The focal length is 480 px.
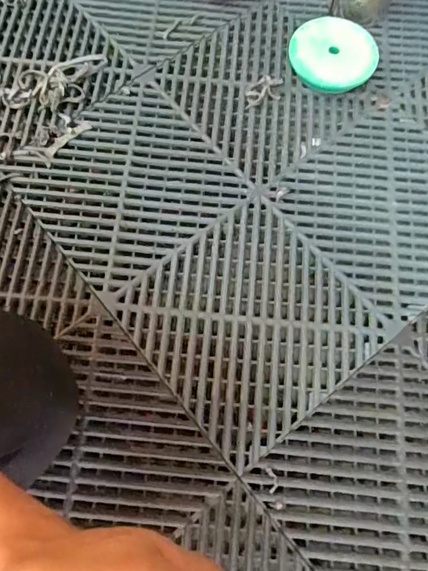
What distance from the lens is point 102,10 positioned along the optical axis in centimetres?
59.6

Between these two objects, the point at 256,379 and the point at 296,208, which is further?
the point at 296,208

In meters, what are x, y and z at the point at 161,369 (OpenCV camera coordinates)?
(-0.048, 0.077, 0.439)

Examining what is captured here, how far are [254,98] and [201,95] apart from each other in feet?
0.197

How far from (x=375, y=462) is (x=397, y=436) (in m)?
0.030

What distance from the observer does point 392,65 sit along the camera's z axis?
0.579 m

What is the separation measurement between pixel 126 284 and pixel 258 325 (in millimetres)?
134

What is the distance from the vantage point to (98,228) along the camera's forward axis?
483mm

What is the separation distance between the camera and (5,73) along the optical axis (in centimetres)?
54.5

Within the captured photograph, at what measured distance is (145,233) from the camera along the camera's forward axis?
0.484m

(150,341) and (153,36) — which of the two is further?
(153,36)

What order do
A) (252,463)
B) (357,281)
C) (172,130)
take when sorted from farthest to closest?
(172,130) > (357,281) > (252,463)

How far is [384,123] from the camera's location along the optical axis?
0.542 meters

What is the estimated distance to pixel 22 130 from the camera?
515mm

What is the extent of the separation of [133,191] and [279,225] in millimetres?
157

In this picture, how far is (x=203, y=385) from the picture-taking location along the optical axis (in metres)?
0.438

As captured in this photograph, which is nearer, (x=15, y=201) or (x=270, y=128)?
(x=15, y=201)

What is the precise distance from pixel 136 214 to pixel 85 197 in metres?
0.057

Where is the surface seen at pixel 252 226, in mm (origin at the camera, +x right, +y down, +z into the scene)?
(39, -60, 495)

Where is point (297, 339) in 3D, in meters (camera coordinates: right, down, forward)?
(0.079, 0.051, 0.454)

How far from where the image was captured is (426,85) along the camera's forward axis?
22.33 inches

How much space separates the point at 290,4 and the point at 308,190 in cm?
27.1

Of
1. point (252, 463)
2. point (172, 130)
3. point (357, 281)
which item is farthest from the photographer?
point (172, 130)
